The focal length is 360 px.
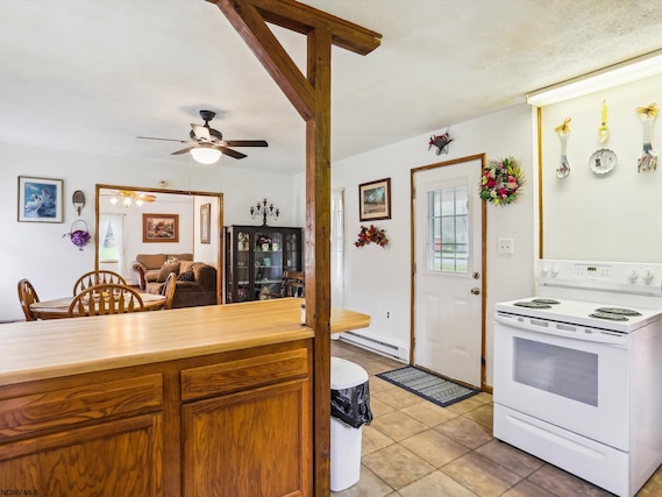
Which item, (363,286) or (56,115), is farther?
(363,286)

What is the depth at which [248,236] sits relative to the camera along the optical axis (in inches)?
206

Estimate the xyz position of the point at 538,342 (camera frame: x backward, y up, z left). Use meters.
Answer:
(-2.17, -0.56, -1.23)

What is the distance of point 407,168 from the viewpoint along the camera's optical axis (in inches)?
152

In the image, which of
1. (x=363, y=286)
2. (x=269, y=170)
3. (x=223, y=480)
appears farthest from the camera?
(x=269, y=170)

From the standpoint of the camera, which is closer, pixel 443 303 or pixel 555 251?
pixel 555 251

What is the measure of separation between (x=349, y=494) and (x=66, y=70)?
303 centimetres

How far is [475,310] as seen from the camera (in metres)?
3.20

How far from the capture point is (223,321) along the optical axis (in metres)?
1.78

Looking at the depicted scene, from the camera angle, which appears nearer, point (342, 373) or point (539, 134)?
point (342, 373)

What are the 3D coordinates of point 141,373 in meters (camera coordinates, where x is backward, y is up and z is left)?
(-1.30, -0.44, 0.67)

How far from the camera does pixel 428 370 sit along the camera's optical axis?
3626 millimetres

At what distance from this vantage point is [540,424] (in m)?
2.15

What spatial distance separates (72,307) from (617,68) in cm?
386

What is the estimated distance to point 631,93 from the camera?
2320 mm

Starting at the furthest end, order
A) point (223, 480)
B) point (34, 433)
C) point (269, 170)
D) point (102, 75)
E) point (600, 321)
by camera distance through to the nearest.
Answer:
point (269, 170), point (102, 75), point (600, 321), point (223, 480), point (34, 433)

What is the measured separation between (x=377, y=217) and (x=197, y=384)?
316 cm

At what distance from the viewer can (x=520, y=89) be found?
8.52ft

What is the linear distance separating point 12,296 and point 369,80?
454cm

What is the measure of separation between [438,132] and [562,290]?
1.80 metres

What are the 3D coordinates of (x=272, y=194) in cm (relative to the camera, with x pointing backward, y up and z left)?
(-571, 84, 91)

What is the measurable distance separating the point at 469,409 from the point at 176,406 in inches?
90.9

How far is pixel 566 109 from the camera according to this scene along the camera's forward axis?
264cm
